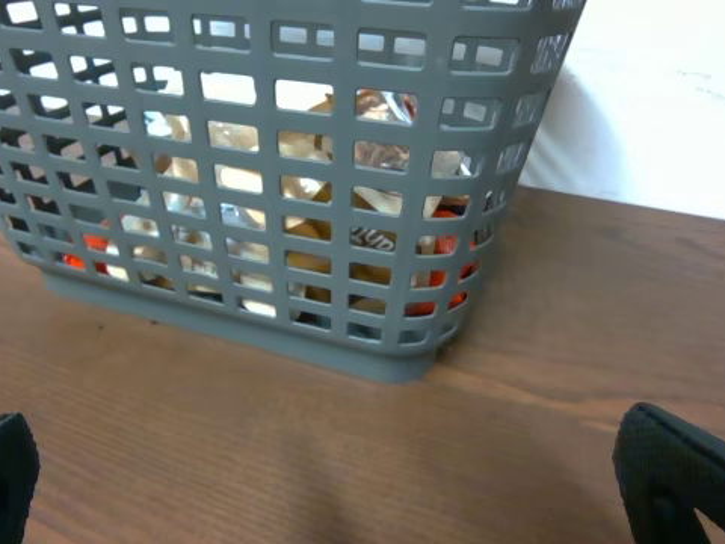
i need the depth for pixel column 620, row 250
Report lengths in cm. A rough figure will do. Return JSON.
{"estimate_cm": 49}
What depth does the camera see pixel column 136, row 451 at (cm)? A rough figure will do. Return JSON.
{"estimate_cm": 27}
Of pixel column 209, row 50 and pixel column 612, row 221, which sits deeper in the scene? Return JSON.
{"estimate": "pixel column 612, row 221"}
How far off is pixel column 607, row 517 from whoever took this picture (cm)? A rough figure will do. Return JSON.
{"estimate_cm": 26}
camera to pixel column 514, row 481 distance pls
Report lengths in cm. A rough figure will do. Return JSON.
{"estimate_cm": 28}
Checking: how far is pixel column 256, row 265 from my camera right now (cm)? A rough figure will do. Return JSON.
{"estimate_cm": 27}
